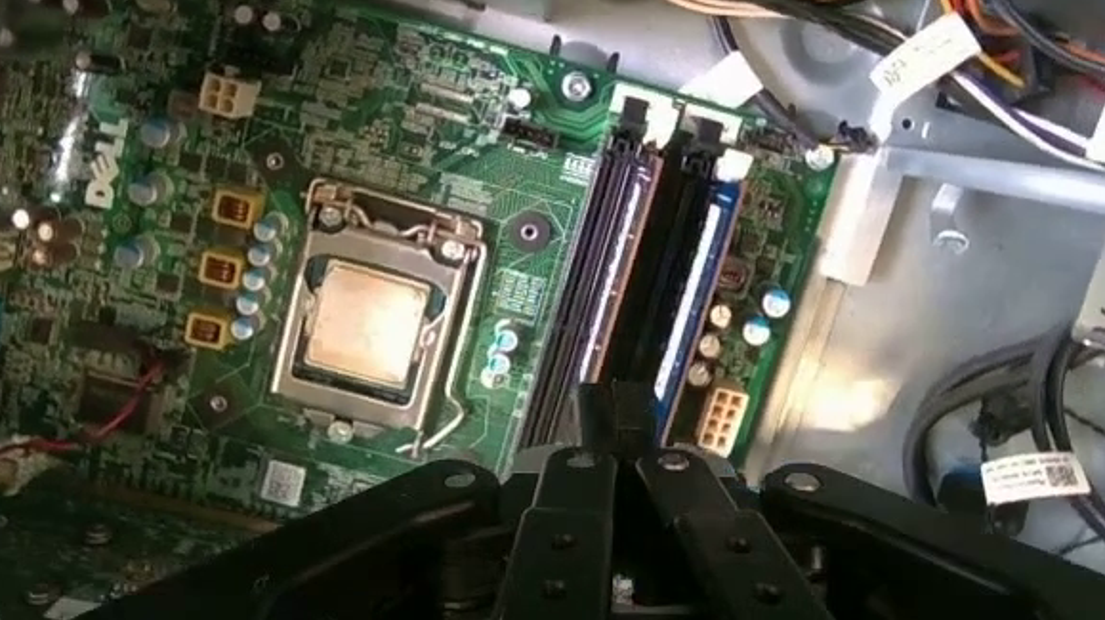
### 0.12 meters: is the processor socket at pixel x=392, y=266 wider than that?
No.

